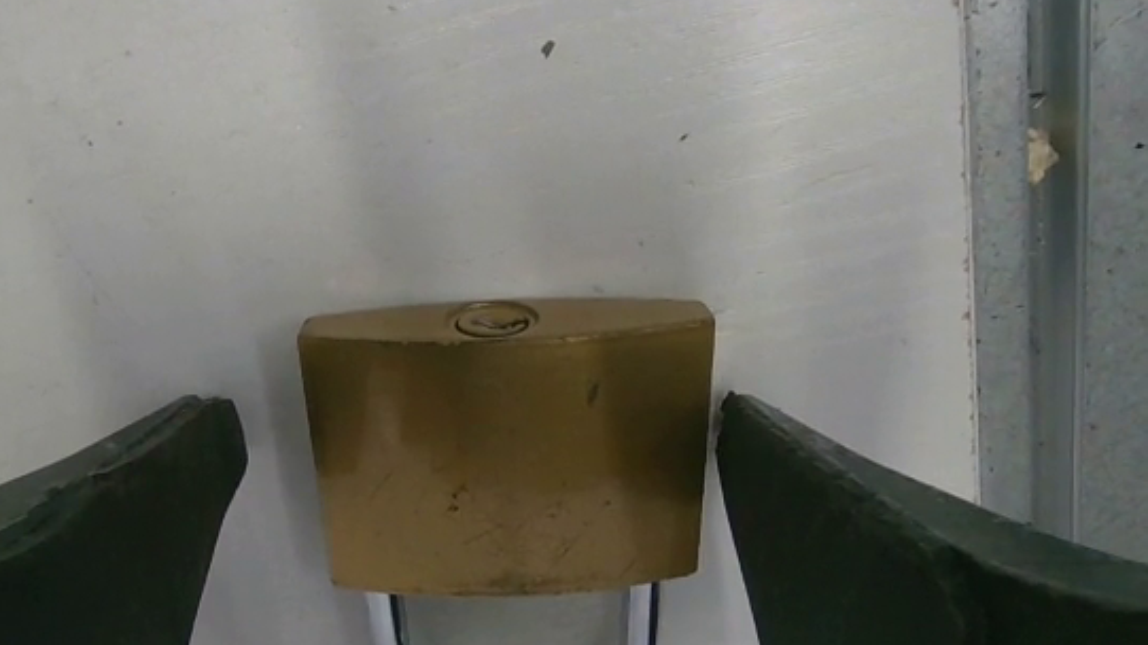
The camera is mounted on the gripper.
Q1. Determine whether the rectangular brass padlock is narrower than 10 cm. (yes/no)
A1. Yes

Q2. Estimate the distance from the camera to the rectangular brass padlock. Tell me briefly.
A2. The depth of the rectangular brass padlock is 13.5 cm.

